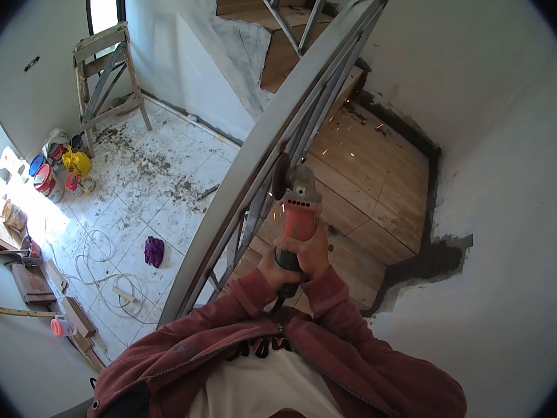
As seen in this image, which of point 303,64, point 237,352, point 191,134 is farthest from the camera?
point 191,134

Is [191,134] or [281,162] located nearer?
[281,162]

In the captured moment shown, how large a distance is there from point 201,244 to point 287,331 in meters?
0.18

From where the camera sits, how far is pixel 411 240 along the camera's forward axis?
2.834ft

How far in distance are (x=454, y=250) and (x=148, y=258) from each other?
2.00 metres

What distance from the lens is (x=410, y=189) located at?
1.00 meters

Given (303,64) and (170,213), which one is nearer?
(303,64)

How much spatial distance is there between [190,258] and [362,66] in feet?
4.29

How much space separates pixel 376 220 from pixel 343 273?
0.30m

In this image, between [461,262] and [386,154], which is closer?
[461,262]

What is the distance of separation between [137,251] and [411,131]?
7.589ft

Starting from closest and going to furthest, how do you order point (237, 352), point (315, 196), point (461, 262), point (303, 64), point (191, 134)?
point (237, 352) → point (303, 64) → point (315, 196) → point (461, 262) → point (191, 134)

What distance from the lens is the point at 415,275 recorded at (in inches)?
30.52

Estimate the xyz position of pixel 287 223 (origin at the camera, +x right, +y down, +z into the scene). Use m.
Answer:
(0.015, 0.025, 0.373)

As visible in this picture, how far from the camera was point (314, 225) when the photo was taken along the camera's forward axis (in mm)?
385

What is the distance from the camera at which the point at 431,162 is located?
117.0 cm

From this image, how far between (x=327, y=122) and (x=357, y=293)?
88.1 cm

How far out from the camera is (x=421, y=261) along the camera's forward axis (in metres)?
0.79

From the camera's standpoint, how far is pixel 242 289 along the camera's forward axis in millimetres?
344

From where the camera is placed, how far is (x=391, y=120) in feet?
3.98

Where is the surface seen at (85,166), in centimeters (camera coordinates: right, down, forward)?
(-220.0, -48.9, 165.9)

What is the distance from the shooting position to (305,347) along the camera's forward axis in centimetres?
22.6

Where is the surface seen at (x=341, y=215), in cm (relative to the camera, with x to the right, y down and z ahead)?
(29.0, 2.9, 96.3)
